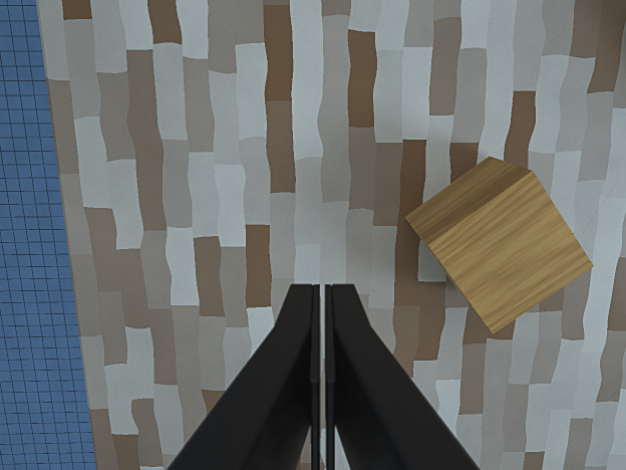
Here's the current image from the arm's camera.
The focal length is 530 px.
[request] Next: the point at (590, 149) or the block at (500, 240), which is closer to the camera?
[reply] The block at (500, 240).
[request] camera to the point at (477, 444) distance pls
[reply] About 30.4 centimeters.
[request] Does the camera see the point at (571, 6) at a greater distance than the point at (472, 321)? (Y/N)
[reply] N.
